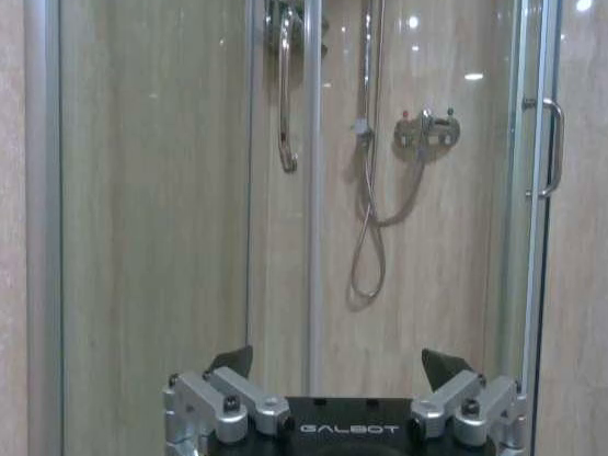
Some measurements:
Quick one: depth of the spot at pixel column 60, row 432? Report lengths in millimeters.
648
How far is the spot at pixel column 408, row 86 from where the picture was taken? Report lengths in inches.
48.4
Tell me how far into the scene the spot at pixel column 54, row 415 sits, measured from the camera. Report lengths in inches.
25.5
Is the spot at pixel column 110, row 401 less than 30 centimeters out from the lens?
No
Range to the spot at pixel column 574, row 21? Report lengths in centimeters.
107.2
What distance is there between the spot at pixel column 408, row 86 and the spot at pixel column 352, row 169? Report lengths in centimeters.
28.6
